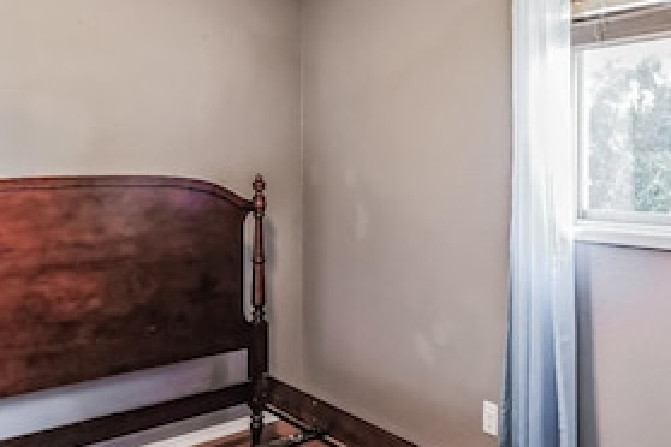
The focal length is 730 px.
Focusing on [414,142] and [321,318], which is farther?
[321,318]

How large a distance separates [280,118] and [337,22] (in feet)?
1.84

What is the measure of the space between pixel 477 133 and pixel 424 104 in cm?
33

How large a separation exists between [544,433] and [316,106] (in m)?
1.92

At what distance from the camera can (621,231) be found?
2264 mm

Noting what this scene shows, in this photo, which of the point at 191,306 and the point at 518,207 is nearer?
the point at 518,207

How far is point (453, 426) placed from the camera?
296 cm

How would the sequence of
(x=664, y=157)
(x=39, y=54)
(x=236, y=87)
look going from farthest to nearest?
(x=236, y=87) → (x=39, y=54) → (x=664, y=157)

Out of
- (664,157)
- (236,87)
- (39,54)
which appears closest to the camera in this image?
(664,157)

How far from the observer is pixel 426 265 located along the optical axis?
119 inches

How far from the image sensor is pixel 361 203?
3.35 metres

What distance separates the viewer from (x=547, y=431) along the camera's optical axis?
240 cm

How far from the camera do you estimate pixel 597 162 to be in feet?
7.95

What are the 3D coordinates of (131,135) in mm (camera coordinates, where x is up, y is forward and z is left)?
(386, 3180, 873)

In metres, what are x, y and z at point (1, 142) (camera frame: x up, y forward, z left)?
(0.32, 2.90, 1.29)

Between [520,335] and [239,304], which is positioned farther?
[239,304]

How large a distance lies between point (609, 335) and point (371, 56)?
5.27ft

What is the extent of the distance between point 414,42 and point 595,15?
87cm

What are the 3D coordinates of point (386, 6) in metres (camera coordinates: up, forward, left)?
(0.96, 3.13, -0.23)

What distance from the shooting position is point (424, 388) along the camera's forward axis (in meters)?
3.08

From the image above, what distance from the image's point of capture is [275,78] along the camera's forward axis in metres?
3.59

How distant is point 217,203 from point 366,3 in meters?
1.12

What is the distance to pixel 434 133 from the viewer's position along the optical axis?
2943 millimetres
